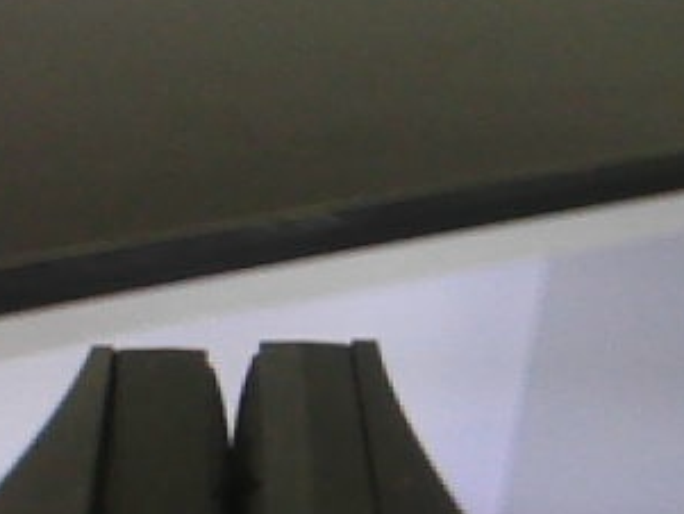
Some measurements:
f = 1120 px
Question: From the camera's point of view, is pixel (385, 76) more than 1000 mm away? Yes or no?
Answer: no

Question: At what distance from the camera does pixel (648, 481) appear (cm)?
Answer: 99.2 cm

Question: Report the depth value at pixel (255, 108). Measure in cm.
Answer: 51.7 cm

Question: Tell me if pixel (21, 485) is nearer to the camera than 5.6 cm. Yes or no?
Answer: no

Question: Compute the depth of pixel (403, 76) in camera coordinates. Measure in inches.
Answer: 22.0 in

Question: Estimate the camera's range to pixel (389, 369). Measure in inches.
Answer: 42.2 in

